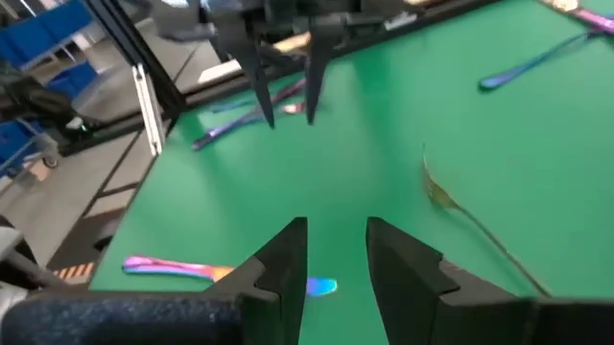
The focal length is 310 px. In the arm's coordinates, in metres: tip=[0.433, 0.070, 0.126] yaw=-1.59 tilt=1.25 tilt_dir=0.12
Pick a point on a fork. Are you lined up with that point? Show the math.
Fork: at (471, 219)
Spot straight below the gripper: below the image
Error right in the image ≈ 0.068 m
Error up in the image ≈ 0.085 m
Image right, in the arm's axes = (cos(yaw), sin(yaw)) = (cos(-1.59), sin(-1.59)) = (-0.019, -1.000)
Image up, in the arm's axes = (-sin(yaw), cos(yaw)) = (1.000, -0.019)
Move = error right × image right + error up × image up = 0.068 × (-0.019, -1.000) + 0.085 × (1.000, -0.019) = (0.084, -0.070) m
Goal = tip + move = (0.433, 0.070) + (0.084, -0.070) = (0.517, 0.000) m
Length of the move = √(0.084² + (-0.070)²) = 0.109 m
Lined up (within 0.02 m)? 0.109 ≥ 0.02, so no
